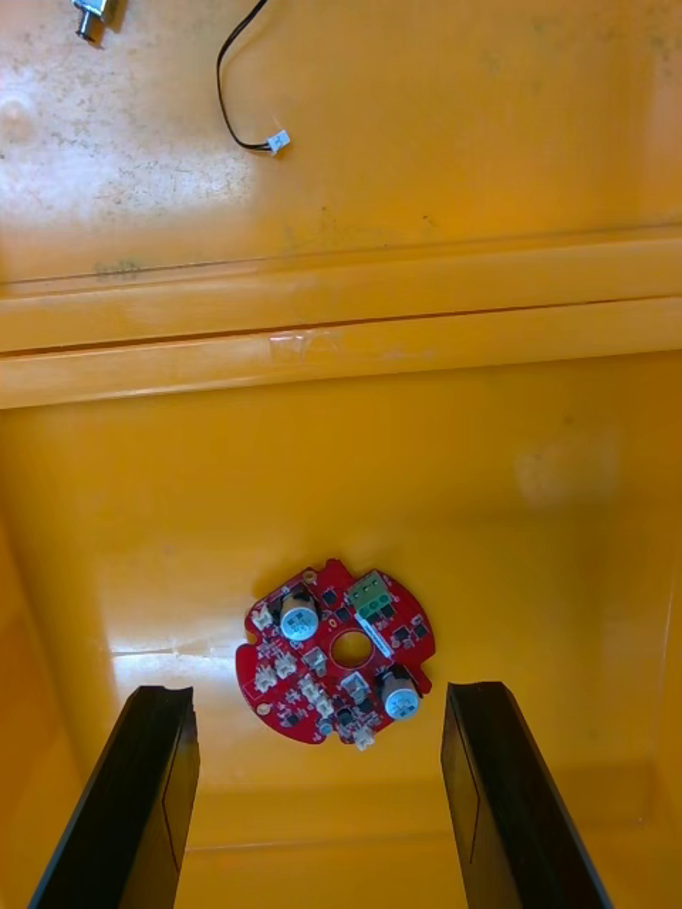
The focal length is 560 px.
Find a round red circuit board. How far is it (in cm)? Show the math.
Position in the image: (337, 671)
Edges: (256, 713), (418, 600)
Span in pixels = √((418 - 256)² + (713 - 600)²) = 198 px
Physical span ≈ 9.1 cm
Depth = focal length · physical span / span in pixels = 560 · 9.1 / 198 = 25.7 cm
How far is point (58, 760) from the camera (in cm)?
27.3
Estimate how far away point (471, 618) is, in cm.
26.1
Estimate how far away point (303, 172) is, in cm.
20.3
